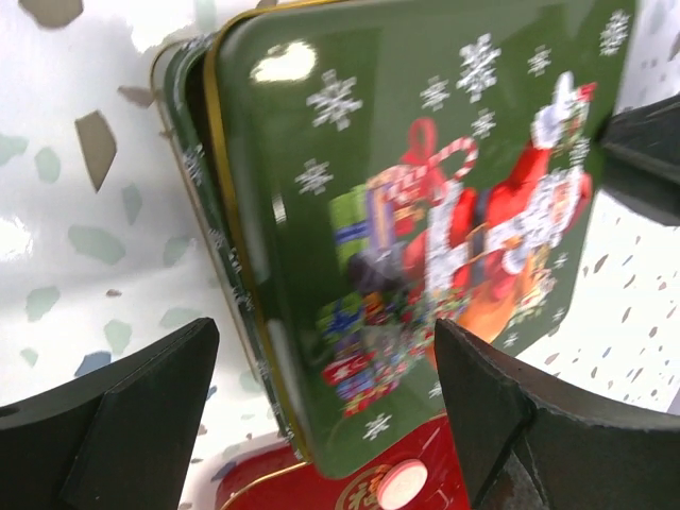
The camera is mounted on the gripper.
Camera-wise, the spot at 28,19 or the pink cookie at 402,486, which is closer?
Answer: spot at 28,19
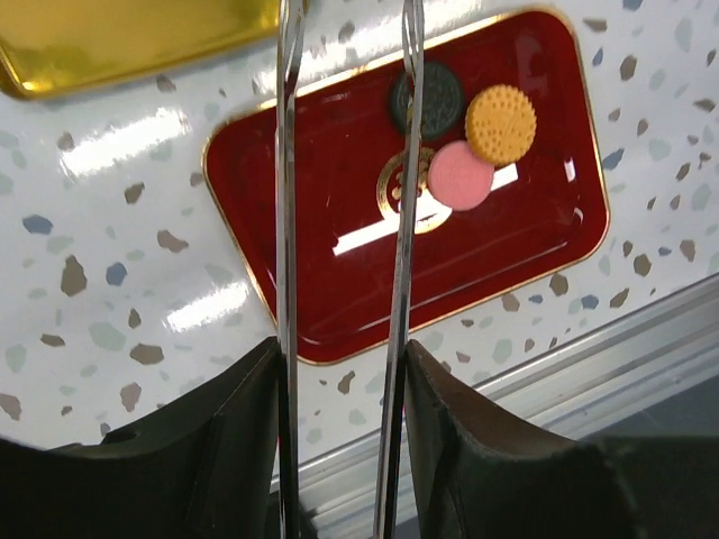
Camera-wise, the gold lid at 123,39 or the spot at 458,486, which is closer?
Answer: spot at 458,486
